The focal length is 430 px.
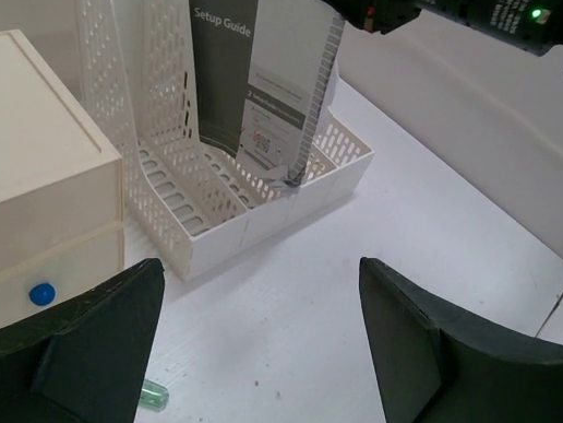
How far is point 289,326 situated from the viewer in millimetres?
521

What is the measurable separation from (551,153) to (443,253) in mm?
240

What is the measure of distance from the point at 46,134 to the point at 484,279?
2.041ft

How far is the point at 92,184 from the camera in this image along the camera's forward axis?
30.1cm

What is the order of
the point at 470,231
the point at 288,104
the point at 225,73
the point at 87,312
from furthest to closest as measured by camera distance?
the point at 470,231 → the point at 225,73 → the point at 288,104 → the point at 87,312

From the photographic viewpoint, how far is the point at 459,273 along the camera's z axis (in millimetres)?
652

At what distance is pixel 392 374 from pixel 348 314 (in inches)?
18.08

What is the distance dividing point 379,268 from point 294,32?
32.5 centimetres

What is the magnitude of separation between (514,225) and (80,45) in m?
0.733

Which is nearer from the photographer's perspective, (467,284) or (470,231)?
(467,284)

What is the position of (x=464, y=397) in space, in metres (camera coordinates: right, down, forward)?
(0.029, 0.030, 0.068)

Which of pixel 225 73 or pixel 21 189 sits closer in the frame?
pixel 21 189

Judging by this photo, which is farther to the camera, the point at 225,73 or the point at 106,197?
the point at 225,73

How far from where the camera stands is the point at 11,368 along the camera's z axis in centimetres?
6.3

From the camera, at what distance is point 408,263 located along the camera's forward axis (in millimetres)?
638

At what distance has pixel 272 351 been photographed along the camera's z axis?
1.625 feet

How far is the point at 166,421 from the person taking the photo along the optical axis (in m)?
0.419

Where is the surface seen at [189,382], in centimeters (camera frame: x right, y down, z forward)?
(-9.8, 18.1, 44.8)

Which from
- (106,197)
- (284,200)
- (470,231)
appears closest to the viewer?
(106,197)

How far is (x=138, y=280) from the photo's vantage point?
0.122 meters

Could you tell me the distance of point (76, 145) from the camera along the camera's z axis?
0.298m

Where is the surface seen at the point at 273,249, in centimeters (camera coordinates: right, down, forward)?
(-1.2, 5.3, 58.9)

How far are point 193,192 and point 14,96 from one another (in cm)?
29.9
